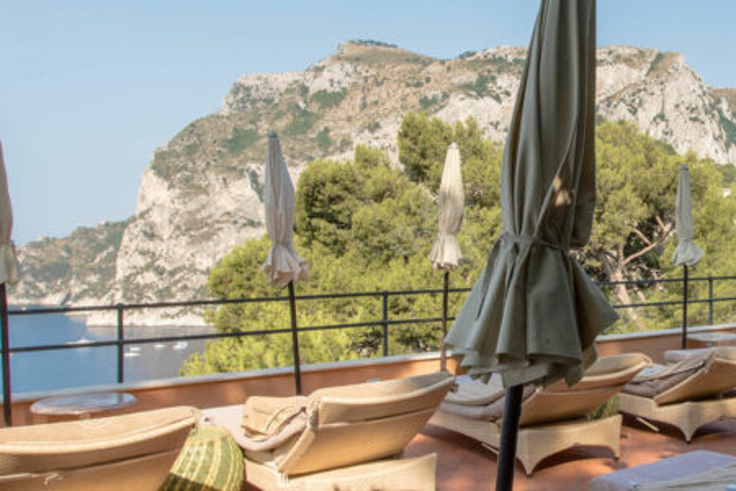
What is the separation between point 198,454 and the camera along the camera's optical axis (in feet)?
14.9

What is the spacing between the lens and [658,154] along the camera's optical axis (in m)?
25.4

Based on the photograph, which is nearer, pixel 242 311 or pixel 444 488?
pixel 444 488

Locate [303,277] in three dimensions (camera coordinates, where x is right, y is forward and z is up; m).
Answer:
(-0.44, 6.22, -0.23)

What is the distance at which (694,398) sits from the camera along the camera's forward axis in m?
6.24

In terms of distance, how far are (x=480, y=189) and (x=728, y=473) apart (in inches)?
812

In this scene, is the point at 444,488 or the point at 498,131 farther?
the point at 498,131

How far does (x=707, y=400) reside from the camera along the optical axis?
6.32m

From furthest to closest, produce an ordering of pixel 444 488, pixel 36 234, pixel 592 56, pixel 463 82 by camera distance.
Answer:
pixel 36 234 → pixel 463 82 → pixel 444 488 → pixel 592 56

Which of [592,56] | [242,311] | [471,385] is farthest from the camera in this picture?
[242,311]

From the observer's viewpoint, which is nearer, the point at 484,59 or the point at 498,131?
the point at 498,131

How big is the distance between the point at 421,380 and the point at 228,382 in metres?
2.23

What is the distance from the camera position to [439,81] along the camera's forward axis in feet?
137

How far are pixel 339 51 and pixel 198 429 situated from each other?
4577cm

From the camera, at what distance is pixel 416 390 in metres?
4.62

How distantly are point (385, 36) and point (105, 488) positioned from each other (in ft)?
163

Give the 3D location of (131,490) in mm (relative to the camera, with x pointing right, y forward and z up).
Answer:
(-1029, 3916, -1076)

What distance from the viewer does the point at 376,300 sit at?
2207 cm

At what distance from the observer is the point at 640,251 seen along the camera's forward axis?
2458 cm

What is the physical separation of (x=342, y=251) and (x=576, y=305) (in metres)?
21.7

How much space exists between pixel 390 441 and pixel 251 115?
146ft

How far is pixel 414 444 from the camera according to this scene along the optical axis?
6195 millimetres

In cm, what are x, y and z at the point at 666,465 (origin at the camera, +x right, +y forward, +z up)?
(137, 387, -101)
